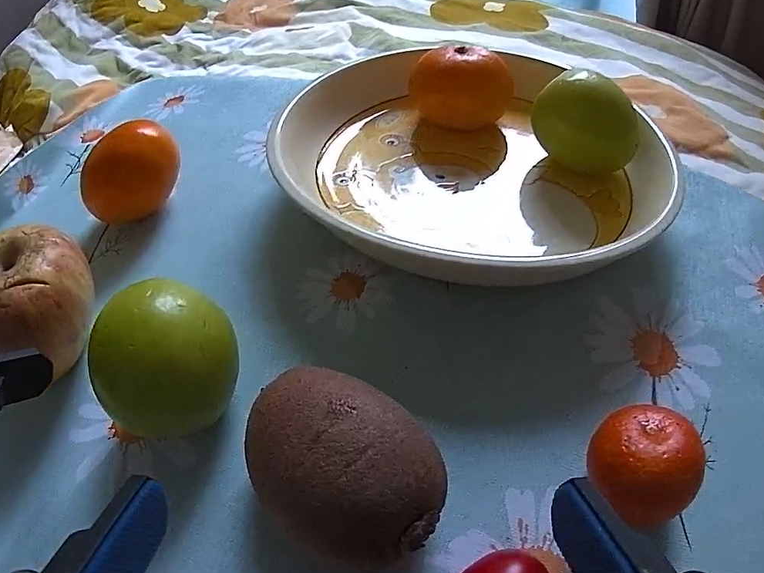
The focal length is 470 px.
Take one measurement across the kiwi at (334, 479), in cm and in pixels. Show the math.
Actual span: about 4.7 cm
Edges: (294, 540), (389, 398)
Apparent span = sqrt((389 - 294)^2 + (540 - 398)^2) = 171 px
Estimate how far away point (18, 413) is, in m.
0.18
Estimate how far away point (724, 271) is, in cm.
17.9
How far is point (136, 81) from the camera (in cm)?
83.0
